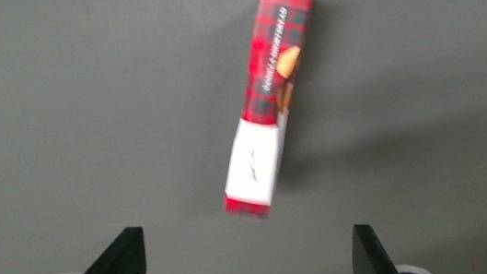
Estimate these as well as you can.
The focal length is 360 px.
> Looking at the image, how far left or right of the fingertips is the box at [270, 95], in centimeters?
Maybe 1.1 cm to the right.
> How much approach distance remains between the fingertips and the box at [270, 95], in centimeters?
About 13.9 cm, forward only.
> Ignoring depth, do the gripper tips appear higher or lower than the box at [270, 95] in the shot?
The gripper tips are lower in the shot.
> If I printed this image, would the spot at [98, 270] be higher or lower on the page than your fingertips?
In the image, the spot at [98, 270] appears lower than the fingertips.
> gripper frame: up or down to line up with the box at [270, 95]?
Shift up.
